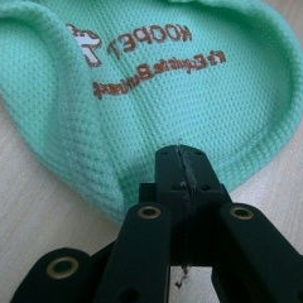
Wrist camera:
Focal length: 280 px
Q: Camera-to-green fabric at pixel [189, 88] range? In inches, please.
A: Close to 4.4 inches.
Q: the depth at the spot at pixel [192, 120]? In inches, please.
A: I'd estimate 4.2 inches.
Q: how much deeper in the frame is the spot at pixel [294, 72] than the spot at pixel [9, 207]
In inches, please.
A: The spot at pixel [294, 72] sits 1.2 inches further back.
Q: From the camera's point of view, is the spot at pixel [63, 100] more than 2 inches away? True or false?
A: True
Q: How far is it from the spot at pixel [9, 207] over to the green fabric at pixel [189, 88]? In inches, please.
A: Close to 3.3 inches.
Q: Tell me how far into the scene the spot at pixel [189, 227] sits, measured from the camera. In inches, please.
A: It's 3.0 inches away.
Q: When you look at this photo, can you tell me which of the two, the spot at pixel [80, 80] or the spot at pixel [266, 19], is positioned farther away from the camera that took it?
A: Looks like the spot at pixel [266, 19].
